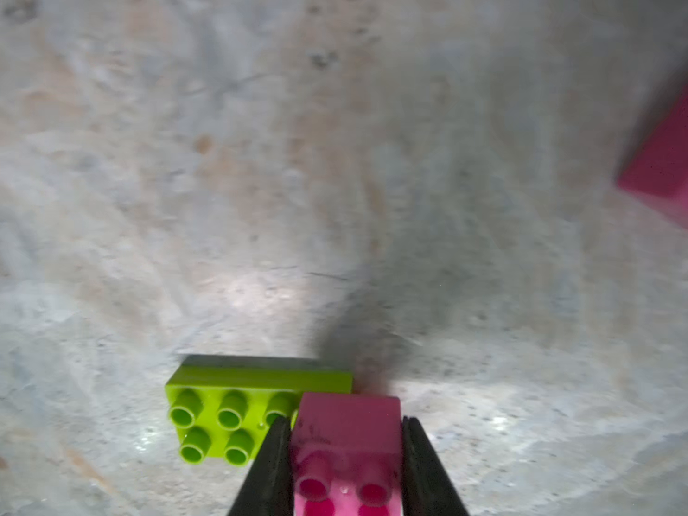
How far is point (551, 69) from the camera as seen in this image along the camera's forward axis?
75 mm

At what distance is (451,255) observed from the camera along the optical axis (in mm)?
93

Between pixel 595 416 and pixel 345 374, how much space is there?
0.090 meters

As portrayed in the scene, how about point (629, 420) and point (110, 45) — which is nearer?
point (110, 45)

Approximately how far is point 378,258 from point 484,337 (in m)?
0.044

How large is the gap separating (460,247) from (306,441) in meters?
0.065

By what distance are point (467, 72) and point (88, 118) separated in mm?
100

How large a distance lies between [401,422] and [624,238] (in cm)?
8.1

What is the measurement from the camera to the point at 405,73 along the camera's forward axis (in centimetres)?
7.8

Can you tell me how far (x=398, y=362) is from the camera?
0.106m

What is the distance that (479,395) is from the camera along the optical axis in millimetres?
110

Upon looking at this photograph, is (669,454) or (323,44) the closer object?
(323,44)

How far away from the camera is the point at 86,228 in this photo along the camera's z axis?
9.6 cm

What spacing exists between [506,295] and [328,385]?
6.3cm

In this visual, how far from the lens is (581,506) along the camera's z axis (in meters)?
0.126

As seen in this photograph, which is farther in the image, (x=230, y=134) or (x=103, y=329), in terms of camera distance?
(x=103, y=329)

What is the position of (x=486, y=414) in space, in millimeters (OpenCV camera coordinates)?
(51, 53, 112)

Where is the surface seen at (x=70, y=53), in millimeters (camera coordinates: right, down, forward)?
(-69, -48, 80)

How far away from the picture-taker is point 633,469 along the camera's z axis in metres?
0.118

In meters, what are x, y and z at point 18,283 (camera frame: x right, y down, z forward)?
(-0.106, 0.008, 0.103)

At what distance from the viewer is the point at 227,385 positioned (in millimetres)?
105
